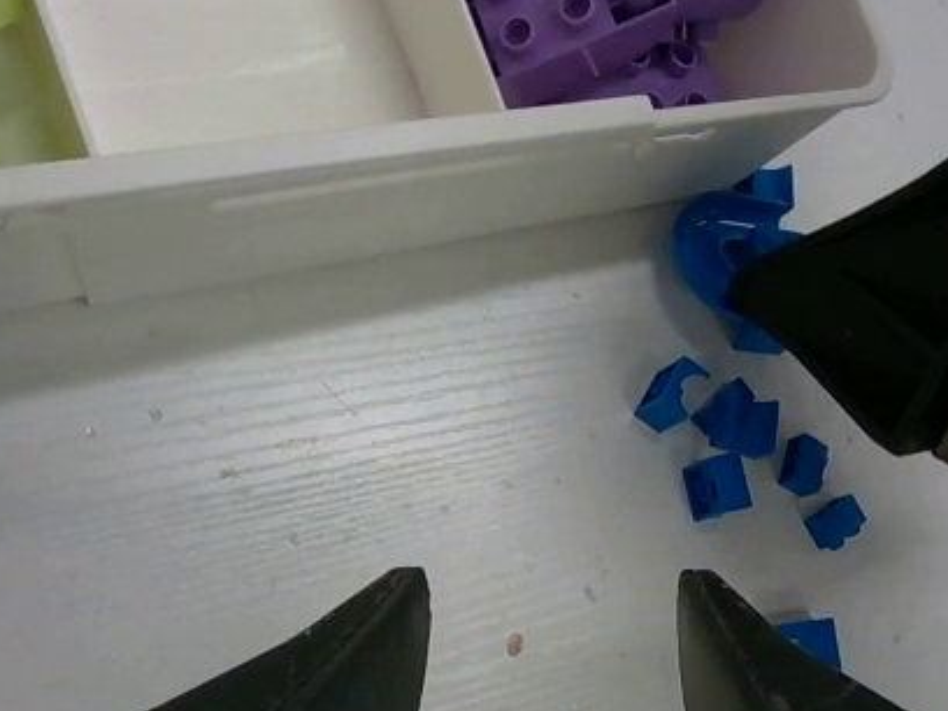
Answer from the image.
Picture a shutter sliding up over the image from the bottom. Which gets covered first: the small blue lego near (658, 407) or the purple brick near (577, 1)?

the small blue lego

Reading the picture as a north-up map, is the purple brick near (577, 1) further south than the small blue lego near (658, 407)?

no

